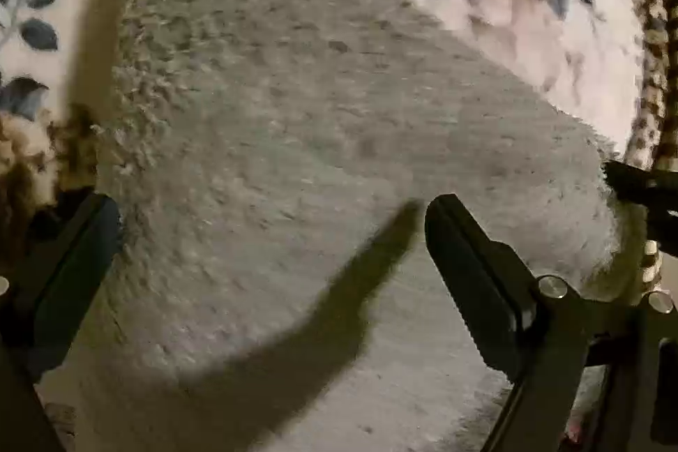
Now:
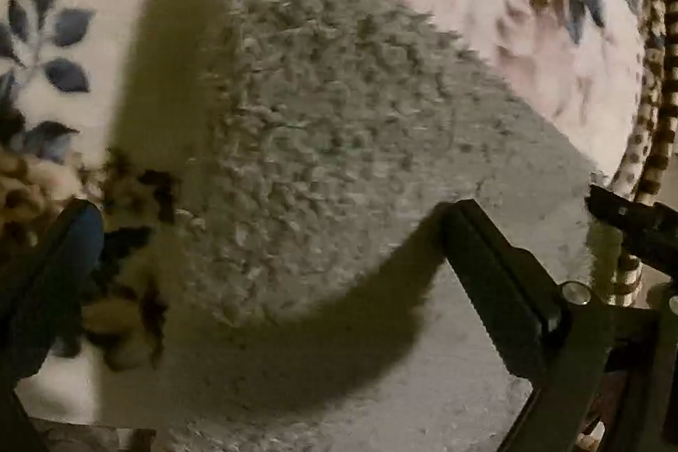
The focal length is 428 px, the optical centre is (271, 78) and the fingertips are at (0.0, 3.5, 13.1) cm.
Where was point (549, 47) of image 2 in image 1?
[528, 19]
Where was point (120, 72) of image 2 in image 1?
[84, 31]
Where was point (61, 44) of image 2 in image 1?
[35, 6]
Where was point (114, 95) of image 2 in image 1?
[79, 53]
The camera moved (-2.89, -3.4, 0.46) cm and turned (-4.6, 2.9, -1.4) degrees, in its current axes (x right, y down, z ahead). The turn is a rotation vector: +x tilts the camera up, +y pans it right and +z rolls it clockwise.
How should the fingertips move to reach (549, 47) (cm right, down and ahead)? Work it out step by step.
Same point in image 1: (528, 19)
Lens distortion: large, but it mostly cancels out here
Without the rotation = (528, 19) rotated by (4.6, -2.9, 1.4) degrees = (504, -8)
Disparity in y = -8 - 47 = -55 px
Pixels from centre = -8 - 78 = -86 px
Depth = (focal length * move down - pixels from centre * move ahead) / disparity = (428 * (-3.4) - (-86) * 0.46) / (-55) = (-1455.2 - (-39.56)) / (-55) = -1415.64 / (-55) = 25.7 cm
Right of the camera ~ 19.7 cm
Down from the camera ~ -2.2 cm
Offset = (right, down, depth) - fingertips = (19.7, -2.2, 25.7) - (0.0, 3.5, 13.1) = (19.7, -5.7, 12.6) cm
Between the fingers? no
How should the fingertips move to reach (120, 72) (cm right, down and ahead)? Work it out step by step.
Same point in image 1: (84, 31)
Lens distortion: large, but it mostly cancels out here
Without the rotation = (84, 31) rotated by (4.6, -2.9, 1.4) degrees = (57, -11)
Disparity in y = -11 - 72 = -83 px
Pixels from centre = -11 - 78 = -89 px
Depth = (focal length * move down - pixels from centre * move ahead) / disparity = (428 * (-3.4) - (-89) * 0.46) / (-83) = (-1455.2 - (-40.94)) / (-83) = -1414.26 / (-83) = 17.0 cm
Right of the camera ~ -6.3 cm
Down from the camera ~ -0.2 cm
Offset = (right, down, depth) - fingertips = (-6.3, -0.2, 17.0) - (0.0, 3.5, 13.1) = (-6.3, -3.7, 3.9) cm
Between the fingers? no
